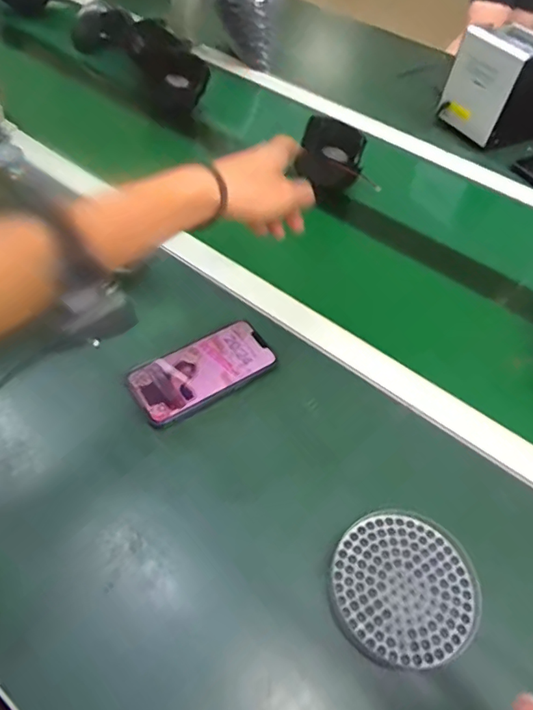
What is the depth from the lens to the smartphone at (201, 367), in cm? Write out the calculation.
Opposite edges: (137, 403), (266, 343)
True size across the view ≈ 14.5 cm
Size in pixels = √((266 − 137)² + (403 − 343)²) = 142 px
Focal length ≈ 510 px
Distance = focal length × true size ÷ size in pixels = 510 × 14.5 ÷ 142 = 52.1 cm
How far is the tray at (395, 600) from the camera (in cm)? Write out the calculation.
Opposite edges: (405, 513), (405, 669)
True size across the view ≈ 12.6 cm
Size in pixels = 669 − 513 = 156 px
Distance = focal length × true size ÷ size in pixels = 510 × 12.6 ÷ 156 = 41.2 cm
